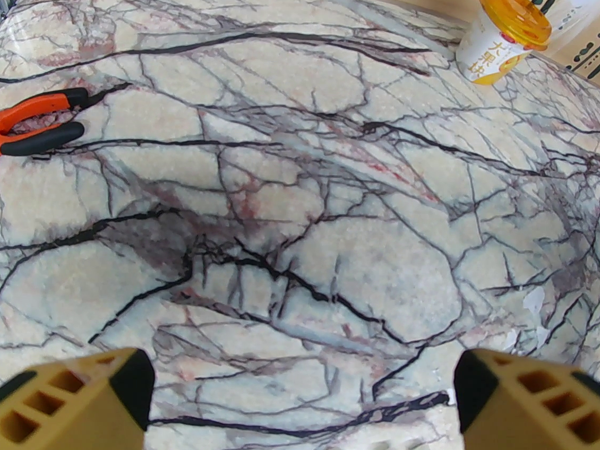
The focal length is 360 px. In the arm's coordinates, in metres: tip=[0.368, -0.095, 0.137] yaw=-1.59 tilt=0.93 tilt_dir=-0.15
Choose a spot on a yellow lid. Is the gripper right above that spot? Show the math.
Yellow lid: pixel (507, 8)
Going straight down, the gripper lands at: (252, 358)
Error right in the picture ≈ 0.215 m
Error up in the picture ≈ 0.276 m
Picture right, in the arm's axes = (cos(yaw), sin(yaw)) = (cos(-1.59), sin(-1.59)) = (-0.019, -1.000)
Picture up, in the arm's axes = (-sin(yaw), cos(yaw)) = (1.000, -0.019)
Move = error right × picture right + error up × picture up = 0.215 × (-0.019, -1.000) + 0.276 × (1.000, -0.019) = (0.272, -0.220) m
Goal = tip + move = (0.368, -0.095) + (0.272, -0.220) = (0.640, -0.315) m
Distance to move = √(0.272² + (-0.220)²) = 0.350 m
Lined up (within 0.02 m)? 0.350 ≥ 0.02, so no
